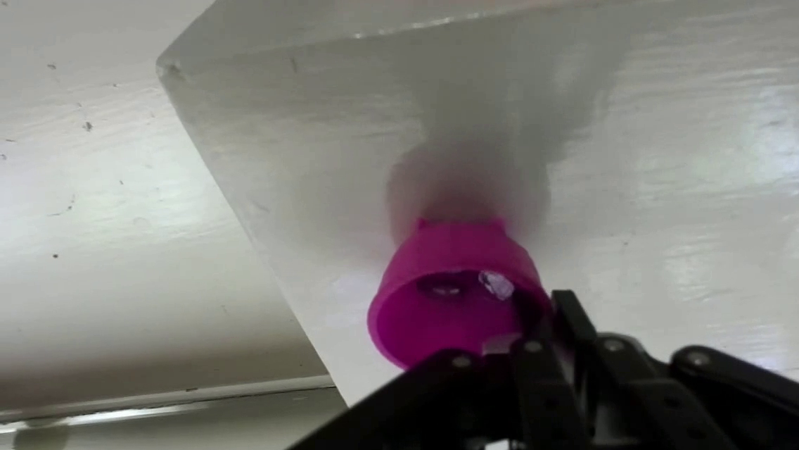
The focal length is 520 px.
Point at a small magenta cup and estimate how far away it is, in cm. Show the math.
Location: (458, 246)
Endpoints: (370, 305), (534, 268)
Apparent size = √((534 − 370)² + (305 − 268)²) = 168 px
Physical size ≈ 5.2 cm
Distance from the camera = focal length × physical size / apparent size = 520 × 5.2 / 168 = 16.1 cm
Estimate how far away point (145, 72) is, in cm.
35.3
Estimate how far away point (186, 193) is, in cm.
42.2
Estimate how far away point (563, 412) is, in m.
0.095
